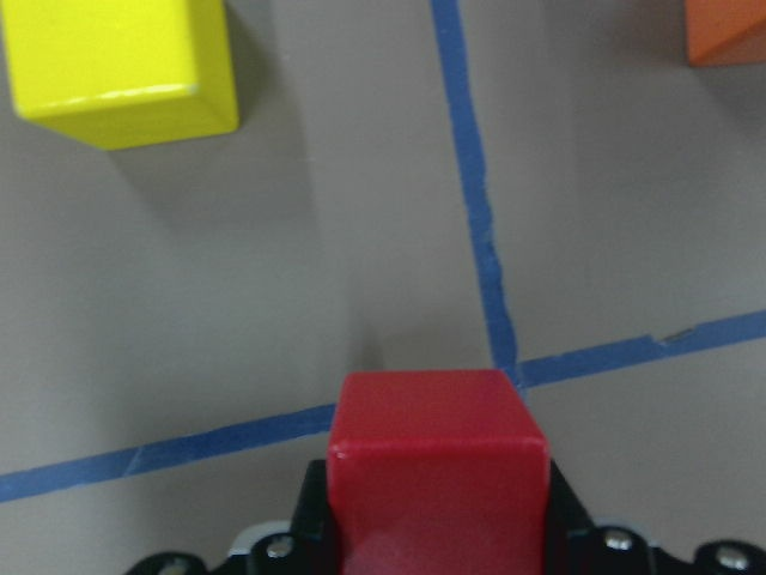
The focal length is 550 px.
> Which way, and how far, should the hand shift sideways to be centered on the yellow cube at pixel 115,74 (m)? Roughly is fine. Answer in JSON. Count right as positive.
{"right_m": -0.08}
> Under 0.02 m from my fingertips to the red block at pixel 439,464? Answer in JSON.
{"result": false}
